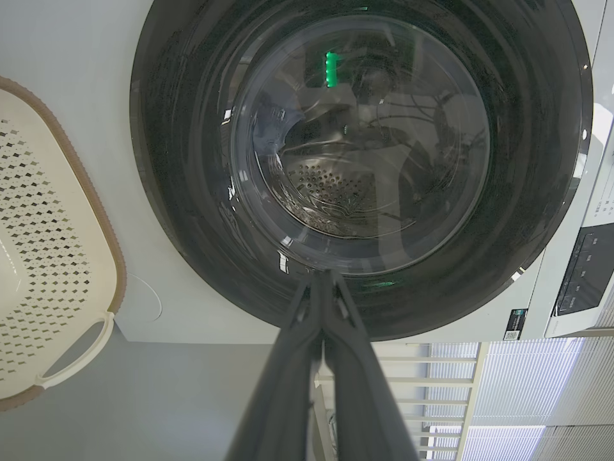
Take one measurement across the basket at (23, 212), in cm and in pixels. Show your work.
Physical span: about 29.2 cm
Edges: (23, 88), (23, 402)
Span in pixels = 402 - 88 = 314 px
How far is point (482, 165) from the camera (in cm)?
33.0
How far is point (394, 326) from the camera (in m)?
0.392
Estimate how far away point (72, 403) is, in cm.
44.7
